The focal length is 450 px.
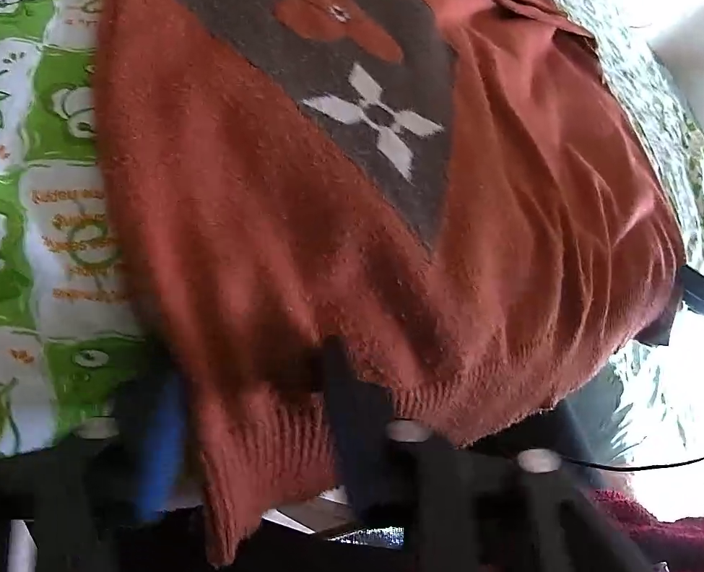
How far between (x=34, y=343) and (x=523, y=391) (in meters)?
0.197

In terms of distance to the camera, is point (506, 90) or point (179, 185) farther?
point (506, 90)

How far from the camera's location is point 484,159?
0.205 m

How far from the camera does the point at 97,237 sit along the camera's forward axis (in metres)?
0.104

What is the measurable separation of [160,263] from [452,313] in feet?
0.335

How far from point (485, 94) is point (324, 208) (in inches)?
6.25

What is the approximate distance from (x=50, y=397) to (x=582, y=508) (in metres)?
0.114

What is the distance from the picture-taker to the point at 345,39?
7.09 inches

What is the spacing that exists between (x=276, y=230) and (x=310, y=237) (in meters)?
0.011

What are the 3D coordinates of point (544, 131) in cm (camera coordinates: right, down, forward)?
(14.6, -10.5, 29.3)

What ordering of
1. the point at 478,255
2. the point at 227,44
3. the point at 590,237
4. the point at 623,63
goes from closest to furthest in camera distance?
the point at 227,44 → the point at 478,255 → the point at 590,237 → the point at 623,63

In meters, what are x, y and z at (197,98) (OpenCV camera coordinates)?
(-0.047, -0.059, 0.125)

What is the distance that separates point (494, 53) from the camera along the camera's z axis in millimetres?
282

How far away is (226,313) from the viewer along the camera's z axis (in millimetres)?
115

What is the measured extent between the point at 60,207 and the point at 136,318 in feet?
0.122

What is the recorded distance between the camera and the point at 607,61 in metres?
0.504

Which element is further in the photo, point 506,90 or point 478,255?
point 506,90

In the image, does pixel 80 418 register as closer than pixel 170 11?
Yes

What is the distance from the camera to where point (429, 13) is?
0.796 ft

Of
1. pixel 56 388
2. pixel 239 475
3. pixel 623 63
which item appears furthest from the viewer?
pixel 623 63

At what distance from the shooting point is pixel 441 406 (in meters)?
0.164

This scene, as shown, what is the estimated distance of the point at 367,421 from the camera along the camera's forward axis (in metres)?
0.090

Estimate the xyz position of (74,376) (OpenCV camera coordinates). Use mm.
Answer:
(-66, 24, 92)
